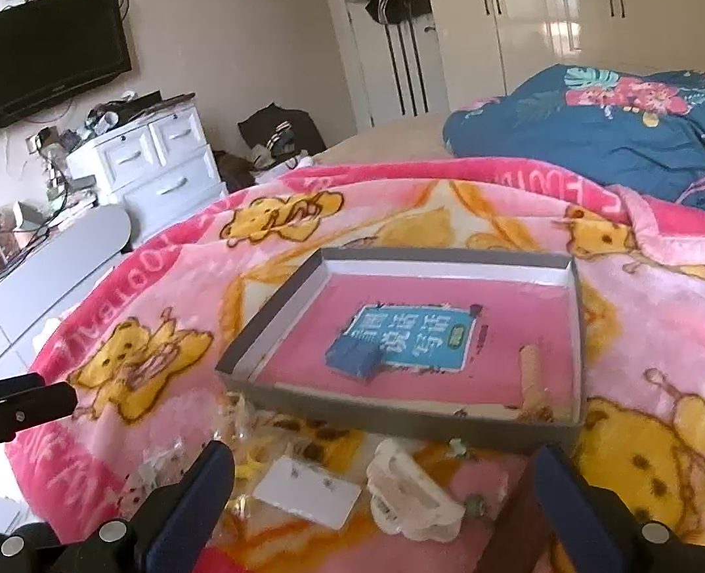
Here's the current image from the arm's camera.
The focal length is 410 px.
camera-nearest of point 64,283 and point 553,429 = point 553,429
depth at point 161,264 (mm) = 640
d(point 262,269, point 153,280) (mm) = 214
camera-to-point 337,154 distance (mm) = 1242
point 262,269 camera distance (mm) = 574
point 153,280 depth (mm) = 625
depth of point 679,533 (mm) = 146
